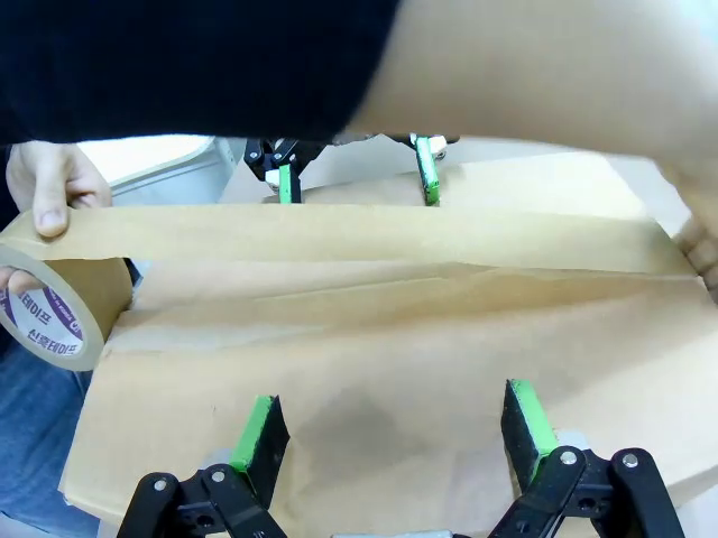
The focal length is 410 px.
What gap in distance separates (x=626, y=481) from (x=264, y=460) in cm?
9.9

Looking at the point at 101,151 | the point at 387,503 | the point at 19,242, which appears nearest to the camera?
the point at 387,503

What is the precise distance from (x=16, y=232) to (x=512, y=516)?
0.825 ft

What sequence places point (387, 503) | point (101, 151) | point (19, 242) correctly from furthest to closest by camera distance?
point (101, 151) > point (19, 242) > point (387, 503)

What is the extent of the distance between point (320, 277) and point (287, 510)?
0.413ft

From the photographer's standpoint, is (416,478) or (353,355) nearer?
(416,478)

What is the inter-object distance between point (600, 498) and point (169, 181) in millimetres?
1077

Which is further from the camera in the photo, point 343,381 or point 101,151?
point 101,151

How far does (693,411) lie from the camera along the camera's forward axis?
0.379 feet

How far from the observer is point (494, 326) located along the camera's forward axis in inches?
6.90

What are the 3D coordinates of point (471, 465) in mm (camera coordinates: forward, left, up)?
(135, -42, -70)

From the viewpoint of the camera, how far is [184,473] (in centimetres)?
14.6

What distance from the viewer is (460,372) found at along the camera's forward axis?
0.537ft

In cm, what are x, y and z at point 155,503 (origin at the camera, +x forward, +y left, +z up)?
(7.6, 4.8, -5.4)

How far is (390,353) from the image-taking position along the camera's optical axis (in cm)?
17.8

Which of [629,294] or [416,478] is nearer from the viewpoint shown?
[416,478]

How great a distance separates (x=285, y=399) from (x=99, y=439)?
10.6cm

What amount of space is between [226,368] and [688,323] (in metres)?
0.22

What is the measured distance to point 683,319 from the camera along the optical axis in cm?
14.4

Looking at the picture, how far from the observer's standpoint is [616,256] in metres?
0.18

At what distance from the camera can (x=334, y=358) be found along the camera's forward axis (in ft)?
0.60

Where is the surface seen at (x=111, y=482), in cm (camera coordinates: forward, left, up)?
(15.0, 11.7, -9.8)

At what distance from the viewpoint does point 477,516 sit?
122 millimetres
